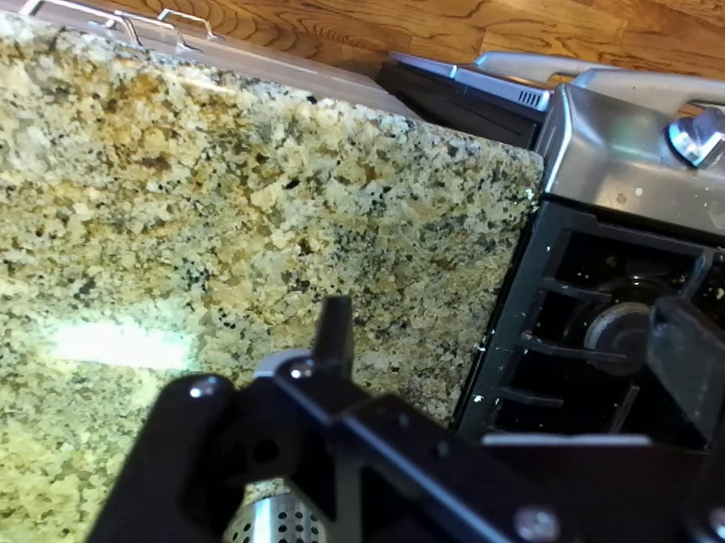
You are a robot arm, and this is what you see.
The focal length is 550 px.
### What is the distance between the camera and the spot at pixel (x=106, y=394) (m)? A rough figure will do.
0.50 meters.

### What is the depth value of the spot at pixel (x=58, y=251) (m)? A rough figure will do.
0.44 meters.

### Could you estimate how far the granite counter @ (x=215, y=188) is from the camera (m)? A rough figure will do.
0.43 meters.

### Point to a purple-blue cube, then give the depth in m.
No purple-blue cube in view.

